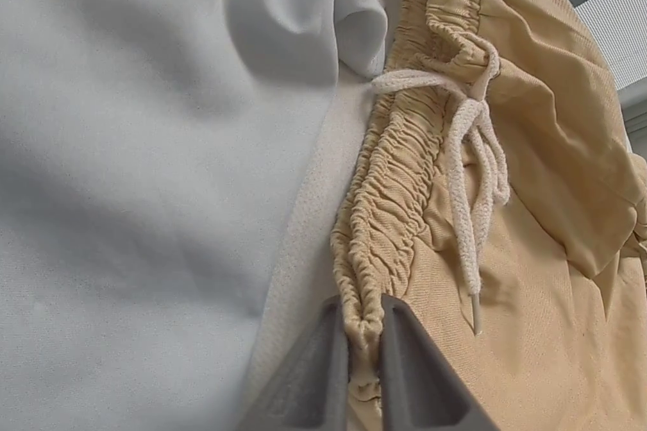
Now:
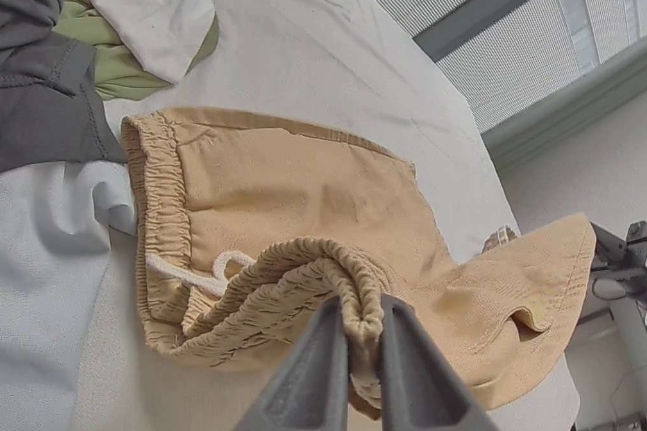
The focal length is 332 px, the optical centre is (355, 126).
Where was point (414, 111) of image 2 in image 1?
hidden
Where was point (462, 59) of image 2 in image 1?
[583, 17]
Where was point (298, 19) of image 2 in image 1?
out of view
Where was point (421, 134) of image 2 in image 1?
hidden
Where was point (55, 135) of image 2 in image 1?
out of view
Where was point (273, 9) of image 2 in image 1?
out of view
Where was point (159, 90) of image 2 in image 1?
out of view
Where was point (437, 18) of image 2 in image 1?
out of view
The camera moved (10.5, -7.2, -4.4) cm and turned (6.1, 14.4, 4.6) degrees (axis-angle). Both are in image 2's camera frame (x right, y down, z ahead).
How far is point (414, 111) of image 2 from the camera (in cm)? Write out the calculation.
Same point in image 1: hidden, so can't triangulate
Depth by eye ≈ 78.2 cm
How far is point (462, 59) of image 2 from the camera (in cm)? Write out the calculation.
Same point in image 1: (583, 17)
Lens distortion: too large to triangulate
Depth by eye ≈ 153.9 cm
